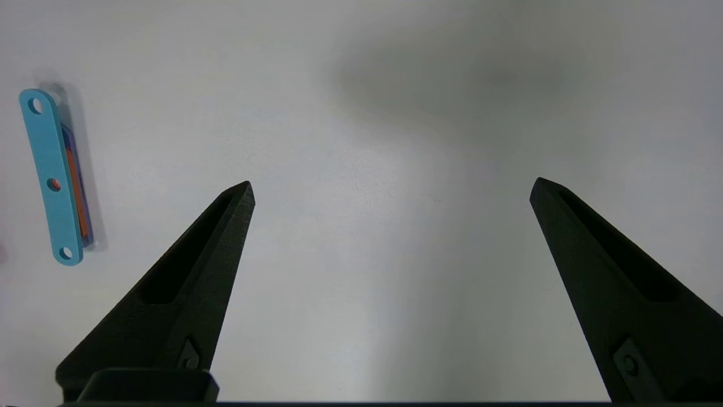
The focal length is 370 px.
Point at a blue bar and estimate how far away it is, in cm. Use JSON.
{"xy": [51, 174], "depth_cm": 23.5}
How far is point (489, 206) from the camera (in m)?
0.225
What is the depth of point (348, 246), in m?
0.242
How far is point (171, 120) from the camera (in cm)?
22.6
